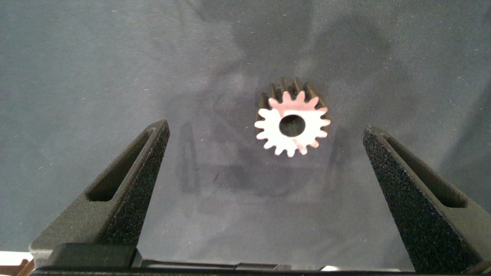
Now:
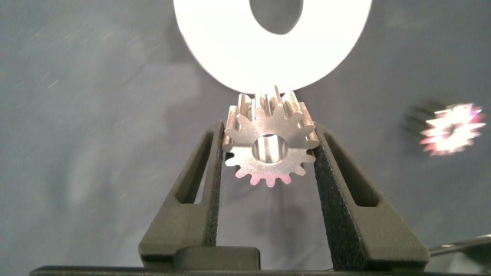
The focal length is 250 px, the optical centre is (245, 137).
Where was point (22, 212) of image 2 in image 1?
[111, 127]
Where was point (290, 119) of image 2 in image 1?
moved
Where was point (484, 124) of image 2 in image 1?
out of view
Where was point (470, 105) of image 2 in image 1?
out of view
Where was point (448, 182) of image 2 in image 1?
out of view
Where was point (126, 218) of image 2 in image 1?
[231, 161]
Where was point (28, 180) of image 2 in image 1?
[126, 85]
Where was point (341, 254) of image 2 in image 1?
on the gripper
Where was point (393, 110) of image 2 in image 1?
out of view
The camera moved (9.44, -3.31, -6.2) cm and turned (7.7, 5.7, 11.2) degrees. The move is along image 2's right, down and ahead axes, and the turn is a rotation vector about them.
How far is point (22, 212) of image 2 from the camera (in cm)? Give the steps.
In image 1: (111, 127)
Lens distortion: small
With the camera's turn undone = (111, 127) rotated by (-7.7, -5.7, -11.2) degrees = (80, 192)
Parallax in x = 80 − 22 = 58 px
Pixels from centre = 80 − 245 = -165 px
Depth = (focal length × move right − pixels from centre × move ahead) / parallax = (250 × 9.44 − (-165) × (-6.2)) / 58 = (2360 − 1023) / 58 = 1337 / 58 = 23.1 cm
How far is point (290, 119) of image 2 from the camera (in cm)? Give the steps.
In image 1: it moved, so can't triangulate
Depth by eye ≈ 10.2 cm
